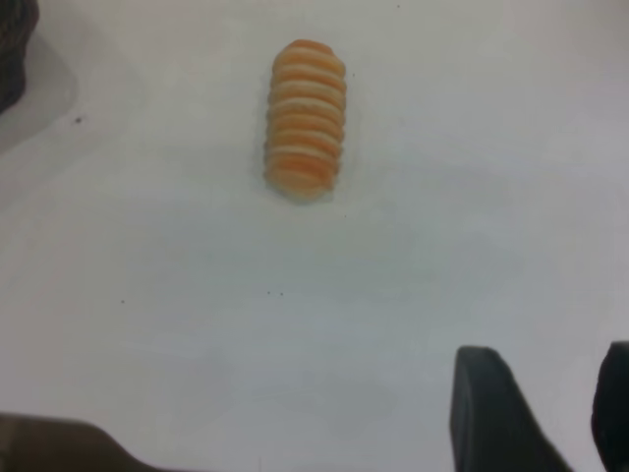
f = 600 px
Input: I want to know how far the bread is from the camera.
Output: 46.3 centimetres
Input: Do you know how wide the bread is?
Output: 6.1 centimetres
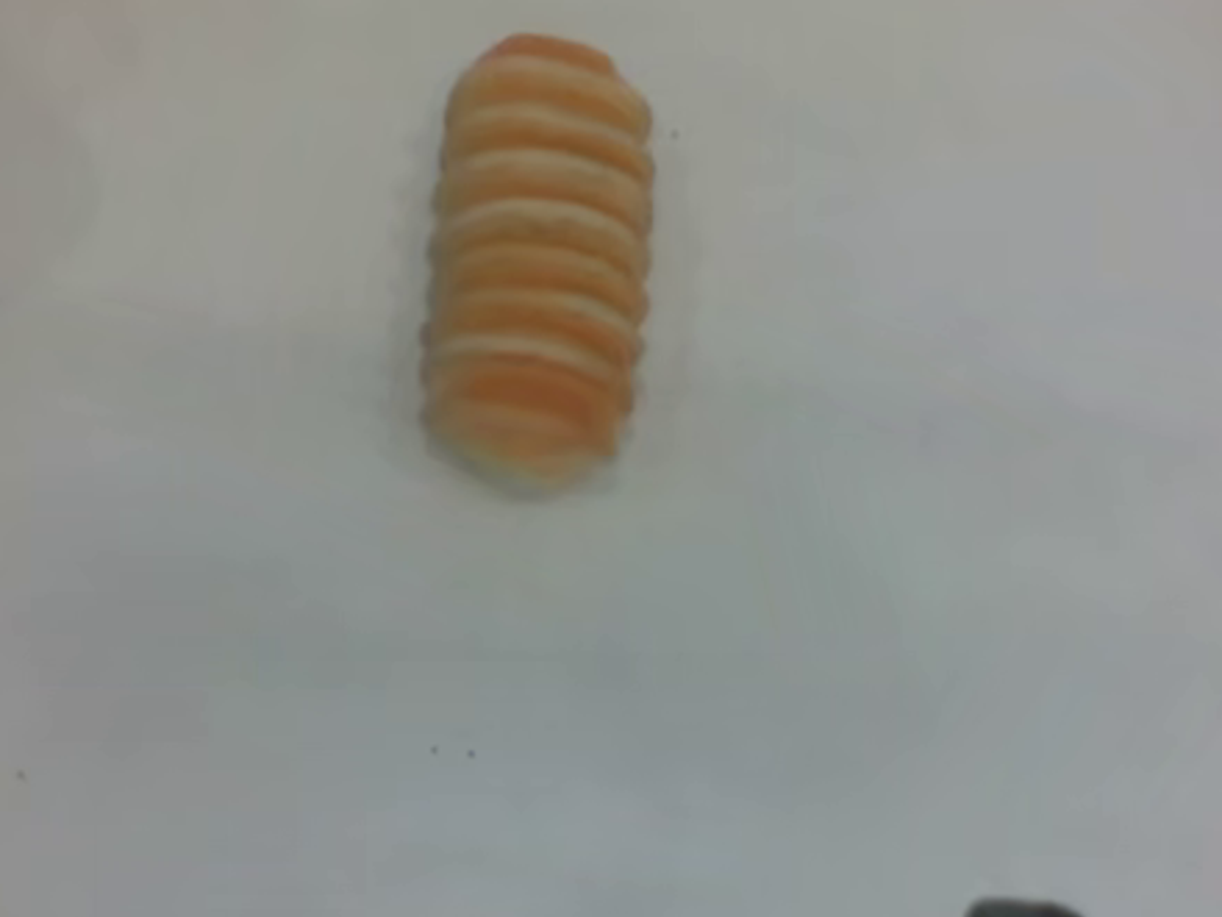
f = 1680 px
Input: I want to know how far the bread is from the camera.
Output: 46.3 centimetres
